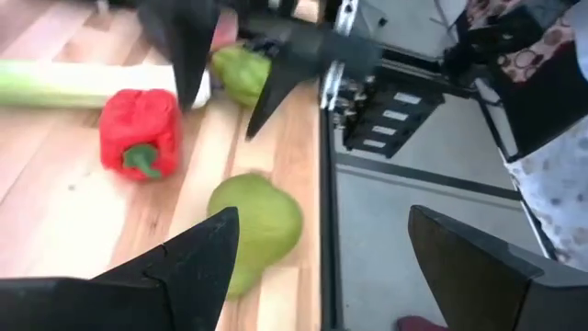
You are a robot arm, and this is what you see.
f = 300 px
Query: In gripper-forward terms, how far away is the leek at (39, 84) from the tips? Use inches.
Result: approximately 7.3 inches
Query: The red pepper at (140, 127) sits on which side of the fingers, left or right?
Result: left
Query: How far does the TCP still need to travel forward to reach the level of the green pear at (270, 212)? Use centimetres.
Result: approximately 11.0 centimetres
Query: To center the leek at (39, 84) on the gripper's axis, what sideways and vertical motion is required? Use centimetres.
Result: left 24.9 centimetres and up 3.5 centimetres
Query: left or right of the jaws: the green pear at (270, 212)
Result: left
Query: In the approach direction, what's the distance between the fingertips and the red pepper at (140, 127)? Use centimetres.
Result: approximately 14.6 centimetres
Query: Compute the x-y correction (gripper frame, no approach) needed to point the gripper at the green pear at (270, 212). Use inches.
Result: left 1.2 inches and down 2.2 inches
